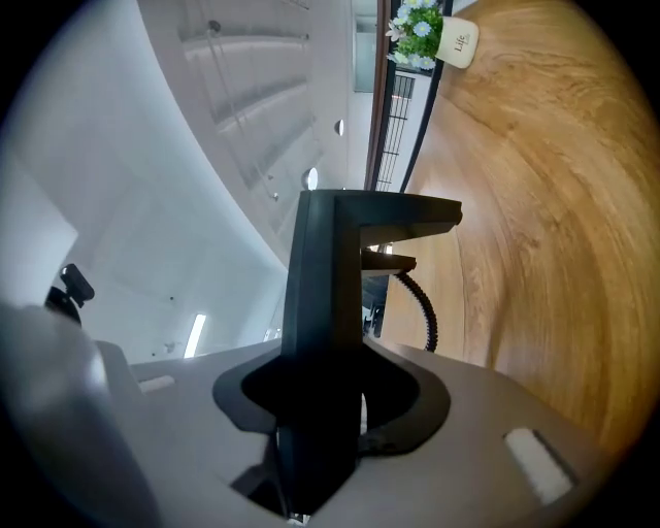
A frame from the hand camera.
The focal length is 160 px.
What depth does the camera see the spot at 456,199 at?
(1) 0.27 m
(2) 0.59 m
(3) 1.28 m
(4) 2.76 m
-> 1
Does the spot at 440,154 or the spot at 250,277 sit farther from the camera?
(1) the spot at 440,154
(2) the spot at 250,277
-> 2
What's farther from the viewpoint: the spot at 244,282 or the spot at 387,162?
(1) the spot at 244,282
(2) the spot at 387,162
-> 2
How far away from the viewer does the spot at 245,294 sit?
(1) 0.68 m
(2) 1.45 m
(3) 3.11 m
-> 3
